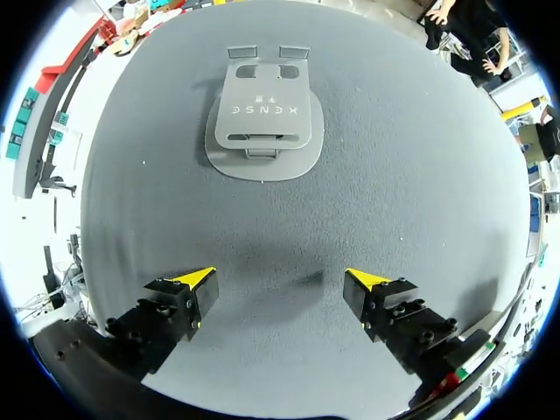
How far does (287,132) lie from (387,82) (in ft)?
0.417

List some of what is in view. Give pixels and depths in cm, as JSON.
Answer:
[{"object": "grey metal phone stand", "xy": [262, 119], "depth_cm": 10.2}]

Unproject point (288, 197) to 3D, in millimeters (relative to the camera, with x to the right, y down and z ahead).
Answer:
(4, -5, 119)

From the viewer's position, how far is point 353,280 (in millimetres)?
89

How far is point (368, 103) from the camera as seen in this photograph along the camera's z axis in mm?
125

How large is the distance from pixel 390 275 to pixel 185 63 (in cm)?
26.1

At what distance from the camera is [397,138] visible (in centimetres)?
12.5

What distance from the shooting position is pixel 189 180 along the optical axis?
4.58 inches

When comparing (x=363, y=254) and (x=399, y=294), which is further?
(x=363, y=254)

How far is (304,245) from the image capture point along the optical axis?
11.9 centimetres

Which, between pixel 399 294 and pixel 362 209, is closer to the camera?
pixel 399 294

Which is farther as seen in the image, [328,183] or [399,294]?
[328,183]

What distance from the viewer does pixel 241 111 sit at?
10.2 centimetres

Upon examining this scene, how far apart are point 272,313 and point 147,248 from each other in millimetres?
107

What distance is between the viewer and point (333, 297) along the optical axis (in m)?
0.118

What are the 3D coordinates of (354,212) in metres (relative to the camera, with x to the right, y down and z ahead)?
(0.051, 0.005, 0.121)

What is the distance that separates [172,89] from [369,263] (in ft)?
0.707

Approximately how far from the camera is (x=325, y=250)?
11.9 centimetres
